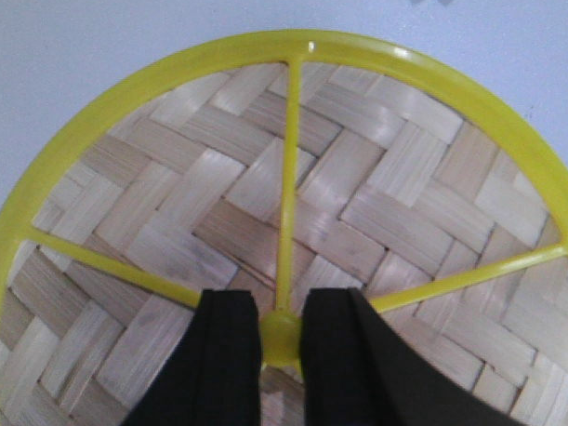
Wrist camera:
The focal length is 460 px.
Judging by eye, the spot at [401, 248] is 14.1 cm from the camera.
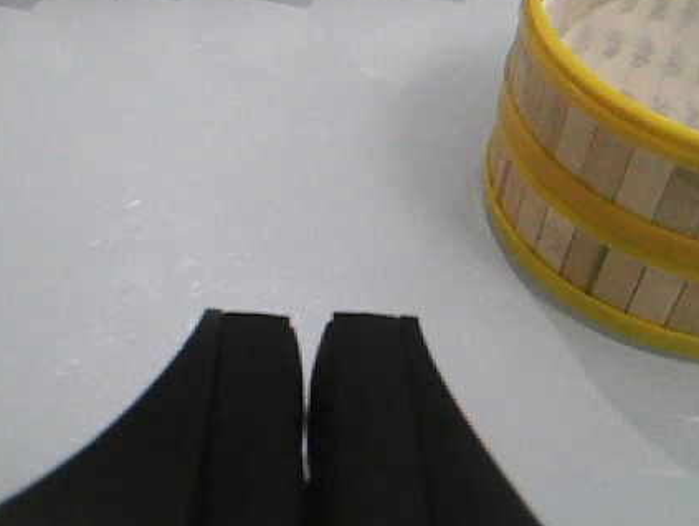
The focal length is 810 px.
Judging by eye, the spot at [32, 394] is 38.7 cm from the camera.
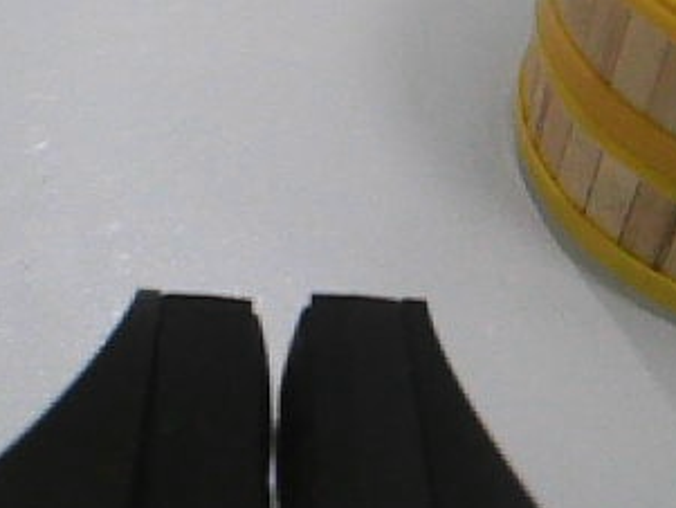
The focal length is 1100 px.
Judging by eye, the spot at [661, 479] is 38.4 cm from the camera.
